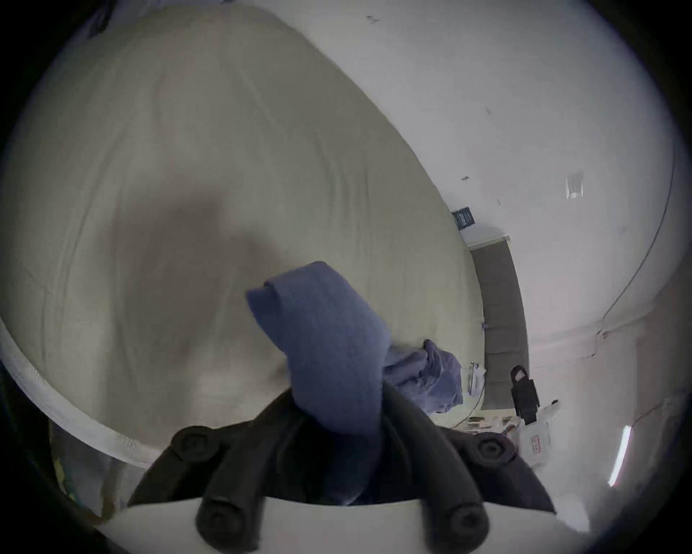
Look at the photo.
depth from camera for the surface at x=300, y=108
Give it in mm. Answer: 300 millimeters.
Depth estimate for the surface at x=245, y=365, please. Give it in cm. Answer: 17.0 centimeters.
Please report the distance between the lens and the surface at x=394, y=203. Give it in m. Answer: 0.486 meters.
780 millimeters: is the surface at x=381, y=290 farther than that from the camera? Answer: Nope.
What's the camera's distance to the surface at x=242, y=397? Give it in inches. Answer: 6.2 inches.
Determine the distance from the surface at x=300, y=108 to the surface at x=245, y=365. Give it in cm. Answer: 43.2 centimeters.
